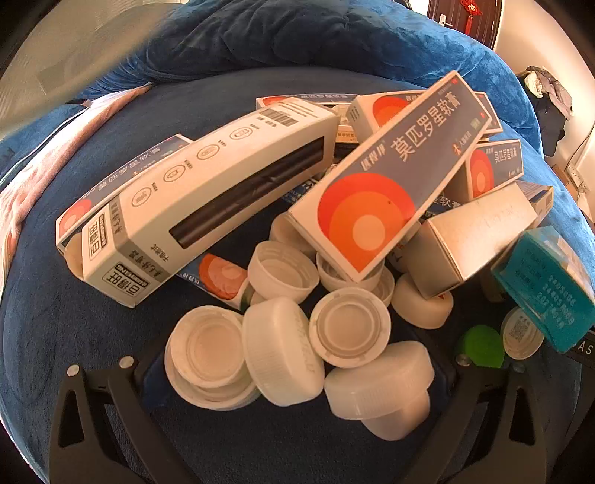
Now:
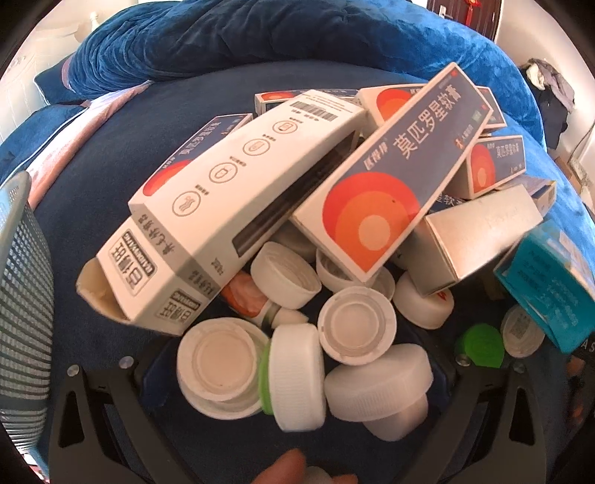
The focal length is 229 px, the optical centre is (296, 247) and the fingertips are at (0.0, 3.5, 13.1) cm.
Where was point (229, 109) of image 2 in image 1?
[230, 112]
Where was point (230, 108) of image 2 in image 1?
[231, 111]
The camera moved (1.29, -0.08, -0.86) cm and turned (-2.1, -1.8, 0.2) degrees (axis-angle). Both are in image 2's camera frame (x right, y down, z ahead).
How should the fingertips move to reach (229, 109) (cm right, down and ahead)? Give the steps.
Match in image 1: (230, 112)
Lens distortion: too large to triangulate
Depth by eye ≈ 24.8 cm
Right of the camera ≈ -8.7 cm
Down from the camera ≈ -17.9 cm
Offset = (right, down, depth) − fingertips = (-8.7, -17.9, 24.8) − (0.0, 3.5, 13.1) = (-8.7, -21.4, 11.7) cm
Would closing now pinch that exact spot? no
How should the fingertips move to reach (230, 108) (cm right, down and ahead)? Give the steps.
Match in image 1: (231, 111)
Lens distortion: too large to triangulate
Depth by eye ≈ 24.9 cm
Right of the camera ≈ -8.6 cm
Down from the camera ≈ -18.0 cm
Offset = (right, down, depth) − fingertips = (-8.6, -18.0, 24.9) − (0.0, 3.5, 13.1) = (-8.6, -21.5, 11.8) cm
Would closing now pinch that exact spot? no
